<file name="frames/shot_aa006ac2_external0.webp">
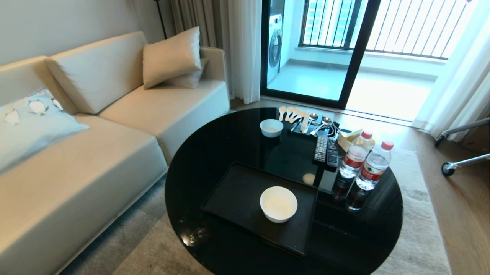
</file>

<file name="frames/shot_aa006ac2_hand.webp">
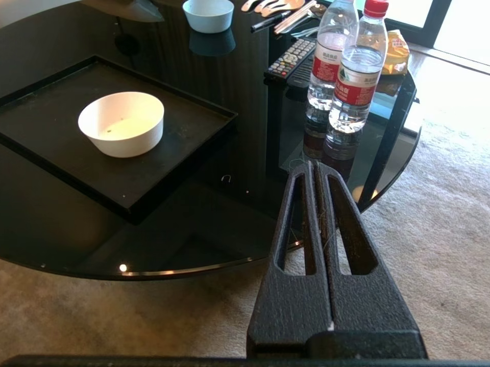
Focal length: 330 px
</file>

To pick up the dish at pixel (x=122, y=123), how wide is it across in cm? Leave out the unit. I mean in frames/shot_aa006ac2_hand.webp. 11.6
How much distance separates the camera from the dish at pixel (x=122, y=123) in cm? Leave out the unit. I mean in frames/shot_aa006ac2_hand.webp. 52.6
